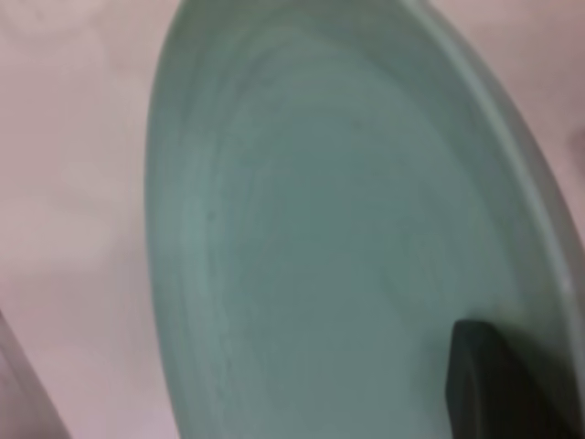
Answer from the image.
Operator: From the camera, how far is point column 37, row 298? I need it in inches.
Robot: 14.2
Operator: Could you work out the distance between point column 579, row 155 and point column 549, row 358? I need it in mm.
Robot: 231
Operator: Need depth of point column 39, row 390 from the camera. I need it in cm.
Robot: 34.3
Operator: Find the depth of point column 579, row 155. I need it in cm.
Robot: 31.0
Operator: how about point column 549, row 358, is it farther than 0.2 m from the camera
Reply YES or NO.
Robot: NO
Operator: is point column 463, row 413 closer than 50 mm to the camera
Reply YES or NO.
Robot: NO
